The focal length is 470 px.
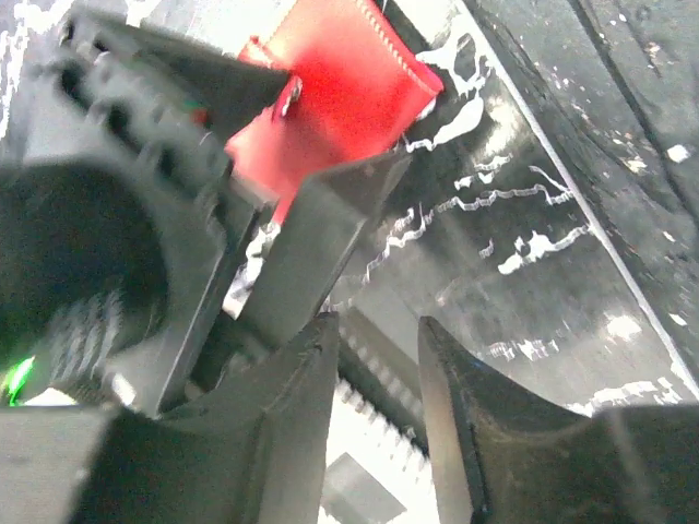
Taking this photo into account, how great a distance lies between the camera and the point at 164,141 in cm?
12.3

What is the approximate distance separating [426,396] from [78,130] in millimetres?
117

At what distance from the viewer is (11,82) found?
12.51 inches

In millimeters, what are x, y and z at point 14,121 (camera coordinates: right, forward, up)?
(-225, 332, 95)

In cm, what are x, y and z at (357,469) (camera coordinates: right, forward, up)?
(0.6, 31.0, -13.7)

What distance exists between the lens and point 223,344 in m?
0.151

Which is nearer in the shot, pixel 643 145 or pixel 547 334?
pixel 643 145

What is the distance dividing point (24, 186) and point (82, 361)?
0.137 ft

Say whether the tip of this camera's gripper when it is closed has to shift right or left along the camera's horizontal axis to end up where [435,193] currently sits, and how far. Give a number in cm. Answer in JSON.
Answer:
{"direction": "right", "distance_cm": 3.2}

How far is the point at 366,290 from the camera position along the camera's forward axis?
0.253 meters

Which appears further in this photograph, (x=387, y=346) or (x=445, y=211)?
(x=387, y=346)

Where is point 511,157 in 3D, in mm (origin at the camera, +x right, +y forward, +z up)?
(68, 194, 44)

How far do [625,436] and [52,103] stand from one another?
0.150m

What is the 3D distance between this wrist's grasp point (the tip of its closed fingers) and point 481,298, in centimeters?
9.4

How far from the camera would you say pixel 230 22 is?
0.230m

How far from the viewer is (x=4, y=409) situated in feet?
0.114

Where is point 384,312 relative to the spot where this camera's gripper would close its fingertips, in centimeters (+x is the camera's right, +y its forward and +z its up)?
(1.2, 10.4, -0.8)

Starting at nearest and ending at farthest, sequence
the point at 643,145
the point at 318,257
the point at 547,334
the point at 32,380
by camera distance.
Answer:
the point at 32,380, the point at 318,257, the point at 643,145, the point at 547,334

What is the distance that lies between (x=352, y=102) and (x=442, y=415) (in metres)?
0.146

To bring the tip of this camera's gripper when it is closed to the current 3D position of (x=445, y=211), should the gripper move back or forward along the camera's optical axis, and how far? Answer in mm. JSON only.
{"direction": "forward", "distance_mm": 67}

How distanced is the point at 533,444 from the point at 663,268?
0.615 feet

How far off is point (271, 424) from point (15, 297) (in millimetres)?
62

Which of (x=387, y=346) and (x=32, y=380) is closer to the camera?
(x=32, y=380)

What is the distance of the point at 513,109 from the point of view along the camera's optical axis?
187 millimetres

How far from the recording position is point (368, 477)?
30.9cm

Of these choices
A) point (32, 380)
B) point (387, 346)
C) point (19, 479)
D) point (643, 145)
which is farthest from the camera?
point (387, 346)

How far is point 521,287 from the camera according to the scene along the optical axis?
21.3 cm
